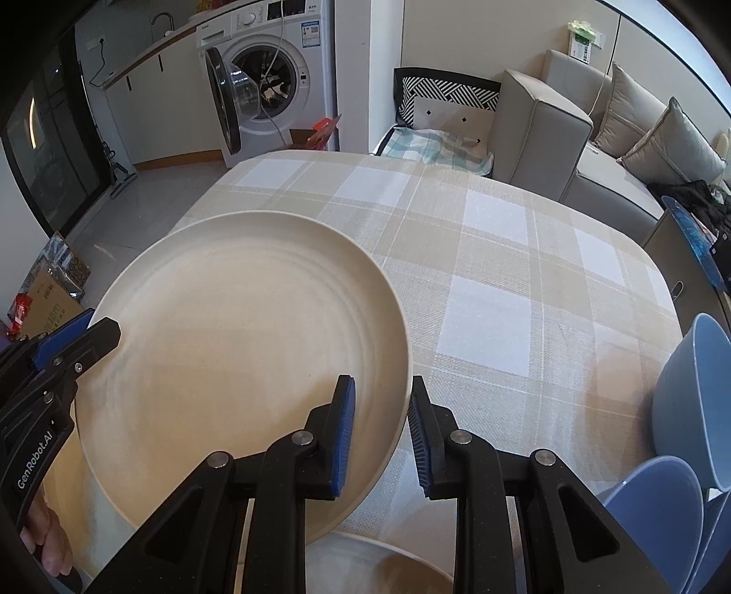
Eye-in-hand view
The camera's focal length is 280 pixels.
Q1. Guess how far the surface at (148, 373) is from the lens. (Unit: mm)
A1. roughly 133 mm

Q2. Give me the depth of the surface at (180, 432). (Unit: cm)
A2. roughly 12.1 cm

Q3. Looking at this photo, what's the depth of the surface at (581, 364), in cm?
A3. roughly 19.2 cm

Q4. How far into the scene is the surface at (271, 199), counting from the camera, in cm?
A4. roughly 29.2 cm

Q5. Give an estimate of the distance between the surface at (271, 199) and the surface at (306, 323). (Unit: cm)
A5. roughly 21.4 cm

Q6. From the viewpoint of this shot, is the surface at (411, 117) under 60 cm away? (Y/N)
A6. N

